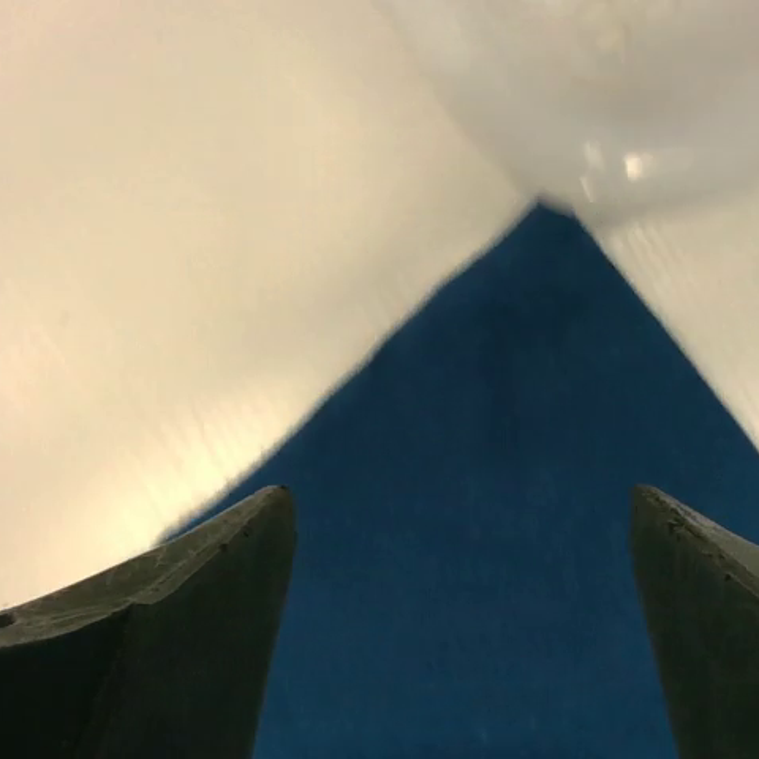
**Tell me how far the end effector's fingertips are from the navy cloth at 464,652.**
around 11.0 cm

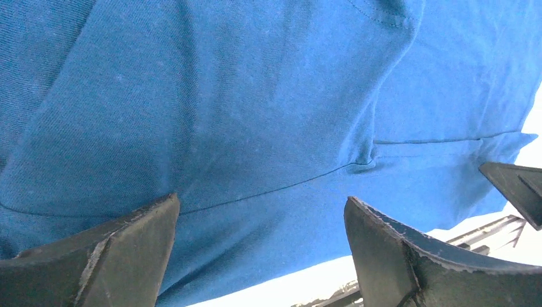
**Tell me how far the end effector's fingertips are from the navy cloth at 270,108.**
around 5.3 cm

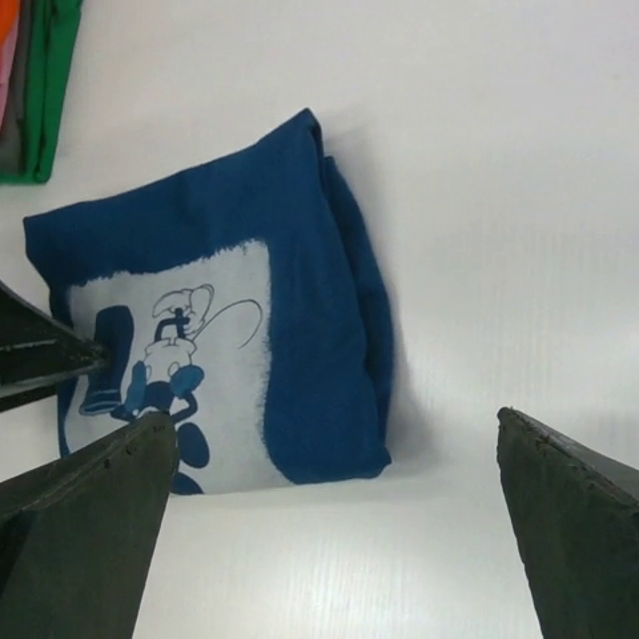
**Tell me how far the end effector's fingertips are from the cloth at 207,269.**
around 23.5 cm

